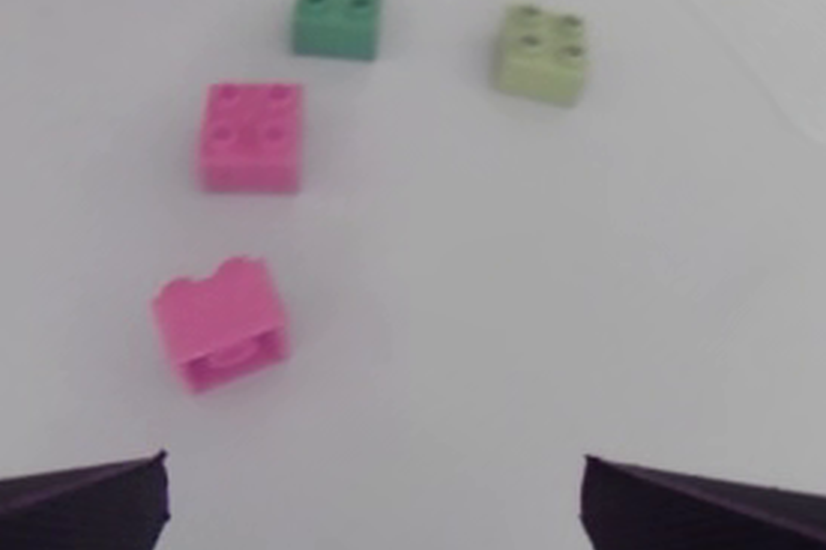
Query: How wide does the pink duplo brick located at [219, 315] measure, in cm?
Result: 3.3 cm
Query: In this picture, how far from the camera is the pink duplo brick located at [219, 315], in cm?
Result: 17.1 cm
